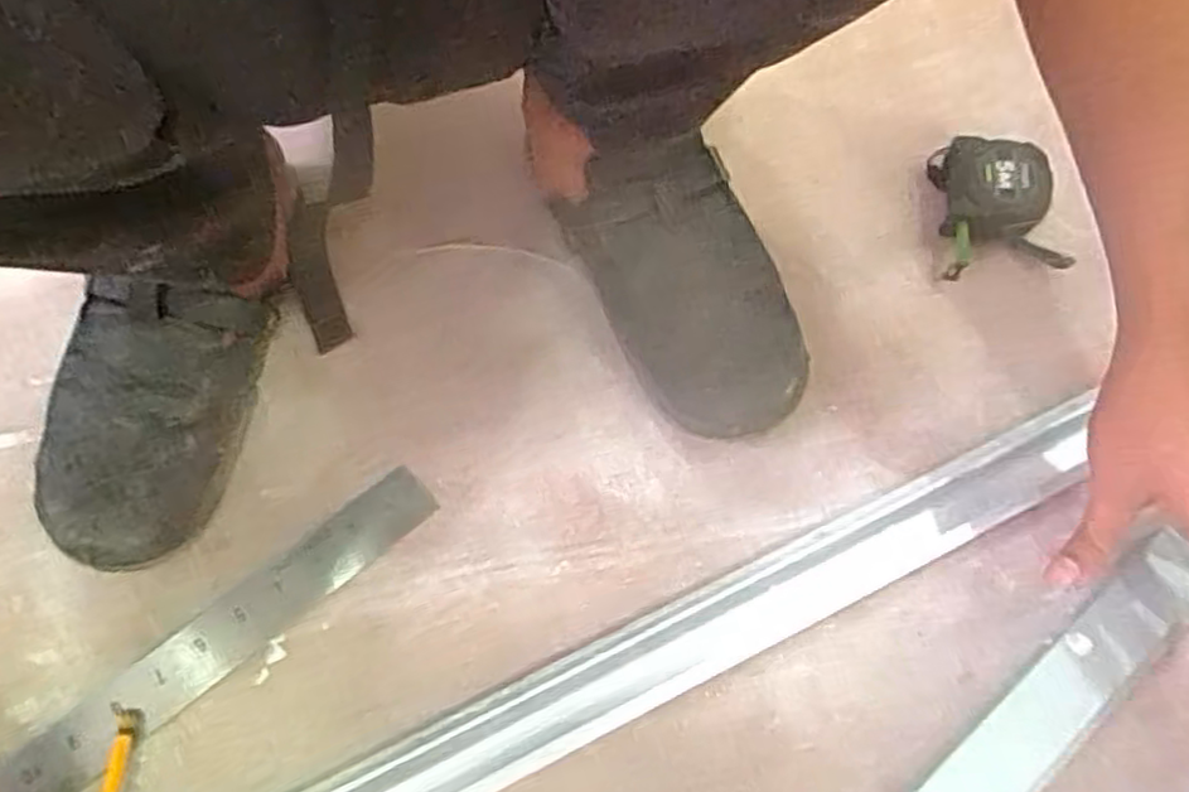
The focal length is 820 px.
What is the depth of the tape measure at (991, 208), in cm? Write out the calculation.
Edges: (930, 156), (1073, 264)
Real size ≈ 12.1 cm
Size in the image = sqrt((1073 - 930)^2 + (264 - 156)^2) = 179 px
Depth = focal length * real size / size in the image = 820 * 12.1 / 179 = 55.4 cm
